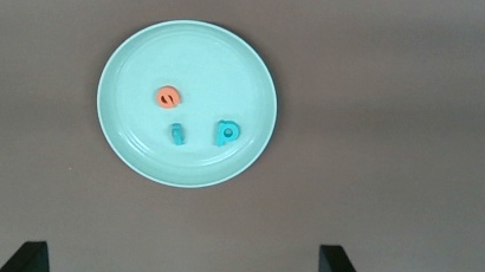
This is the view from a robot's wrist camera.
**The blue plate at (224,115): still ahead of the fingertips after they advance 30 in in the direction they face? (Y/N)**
N

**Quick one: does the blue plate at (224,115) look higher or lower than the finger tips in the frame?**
higher

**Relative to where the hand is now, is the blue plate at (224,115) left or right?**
right

